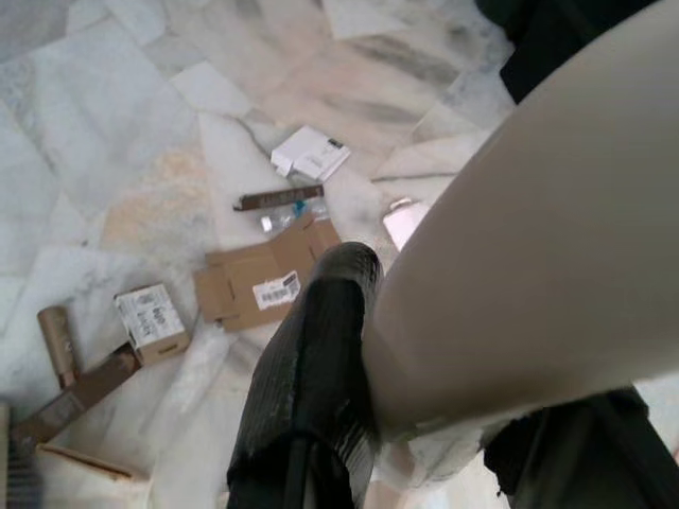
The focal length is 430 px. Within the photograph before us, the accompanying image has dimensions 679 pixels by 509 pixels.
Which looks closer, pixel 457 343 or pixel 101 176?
pixel 457 343

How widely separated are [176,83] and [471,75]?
2.230 ft

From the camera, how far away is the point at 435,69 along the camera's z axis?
102.6 cm

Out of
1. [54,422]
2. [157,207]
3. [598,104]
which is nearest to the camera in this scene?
[598,104]

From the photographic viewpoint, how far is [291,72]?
38.34 inches

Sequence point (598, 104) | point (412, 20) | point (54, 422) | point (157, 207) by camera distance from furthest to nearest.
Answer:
1. point (412, 20)
2. point (157, 207)
3. point (54, 422)
4. point (598, 104)

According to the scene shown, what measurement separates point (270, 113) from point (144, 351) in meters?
0.541

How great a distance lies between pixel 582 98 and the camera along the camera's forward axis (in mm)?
64

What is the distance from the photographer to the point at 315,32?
1.033m

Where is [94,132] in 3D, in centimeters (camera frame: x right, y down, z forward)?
(-49.8, -23.6, 87.0)

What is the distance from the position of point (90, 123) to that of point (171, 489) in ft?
2.322

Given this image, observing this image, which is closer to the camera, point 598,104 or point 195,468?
point 598,104

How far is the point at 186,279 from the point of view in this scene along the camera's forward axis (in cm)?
77.1

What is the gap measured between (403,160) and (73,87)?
28.02 inches

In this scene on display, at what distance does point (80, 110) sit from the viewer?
0.884 meters

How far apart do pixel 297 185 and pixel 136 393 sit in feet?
1.521

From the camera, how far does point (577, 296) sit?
6.1 cm

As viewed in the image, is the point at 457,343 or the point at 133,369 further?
the point at 133,369

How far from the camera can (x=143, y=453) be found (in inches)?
25.99

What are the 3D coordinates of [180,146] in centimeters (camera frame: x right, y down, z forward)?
(-32.4, -20.7, 87.4)

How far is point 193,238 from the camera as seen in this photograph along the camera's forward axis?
80.3 centimetres

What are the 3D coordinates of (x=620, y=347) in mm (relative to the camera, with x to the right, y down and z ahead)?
(40, 14, 61)

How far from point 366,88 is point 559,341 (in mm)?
991
